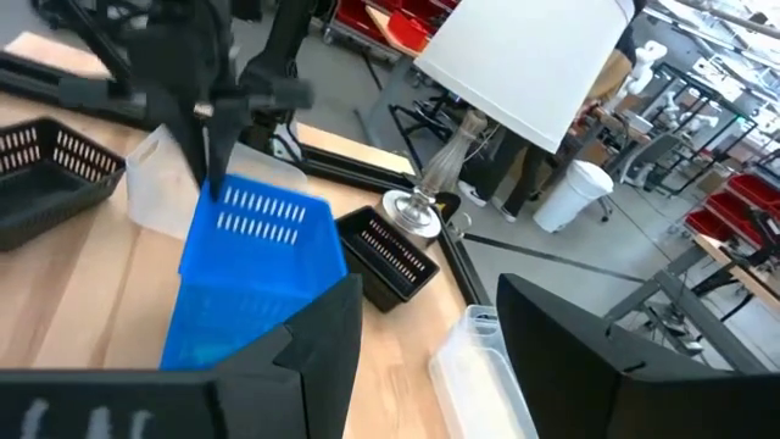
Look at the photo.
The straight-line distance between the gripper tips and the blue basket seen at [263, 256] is 307mm.
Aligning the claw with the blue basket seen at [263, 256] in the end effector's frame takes 136mm left and 111mm down.
